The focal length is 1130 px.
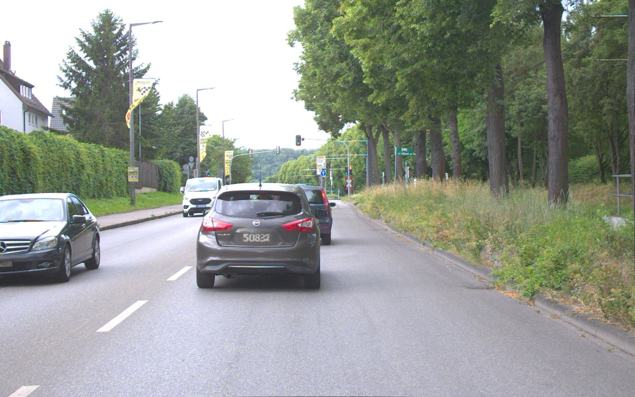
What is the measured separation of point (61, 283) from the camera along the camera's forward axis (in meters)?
18.3

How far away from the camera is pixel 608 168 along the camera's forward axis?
7633cm

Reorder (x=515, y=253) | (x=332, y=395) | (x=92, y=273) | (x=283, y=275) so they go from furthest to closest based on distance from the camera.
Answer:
(x=92, y=273)
(x=515, y=253)
(x=283, y=275)
(x=332, y=395)

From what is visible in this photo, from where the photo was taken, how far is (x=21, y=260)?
706 inches

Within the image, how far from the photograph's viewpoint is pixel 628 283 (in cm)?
1132

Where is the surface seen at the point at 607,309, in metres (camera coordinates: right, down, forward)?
(3.09, 1.21, 11.99)

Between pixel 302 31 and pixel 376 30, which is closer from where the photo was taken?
pixel 376 30

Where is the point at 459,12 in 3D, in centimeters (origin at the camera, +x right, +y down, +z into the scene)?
(364, -455, 2857)

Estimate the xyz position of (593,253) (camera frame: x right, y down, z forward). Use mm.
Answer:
(3473, 729, 14154)

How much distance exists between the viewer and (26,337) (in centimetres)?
1142

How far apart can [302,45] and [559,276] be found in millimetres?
37761

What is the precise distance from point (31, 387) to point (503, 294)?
342 inches

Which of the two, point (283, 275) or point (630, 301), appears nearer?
point (630, 301)

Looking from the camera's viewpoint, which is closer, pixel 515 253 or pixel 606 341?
pixel 606 341

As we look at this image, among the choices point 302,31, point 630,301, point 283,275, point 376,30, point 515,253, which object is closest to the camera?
point 630,301

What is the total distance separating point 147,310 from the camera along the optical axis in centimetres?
1357

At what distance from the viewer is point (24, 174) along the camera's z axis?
45.9m

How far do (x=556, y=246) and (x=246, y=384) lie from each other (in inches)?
337

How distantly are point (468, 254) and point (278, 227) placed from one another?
766 cm

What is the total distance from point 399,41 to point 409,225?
225 inches

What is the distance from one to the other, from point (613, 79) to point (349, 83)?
22.5 meters

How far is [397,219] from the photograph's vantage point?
4184 cm

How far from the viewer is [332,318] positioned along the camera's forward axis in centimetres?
1318
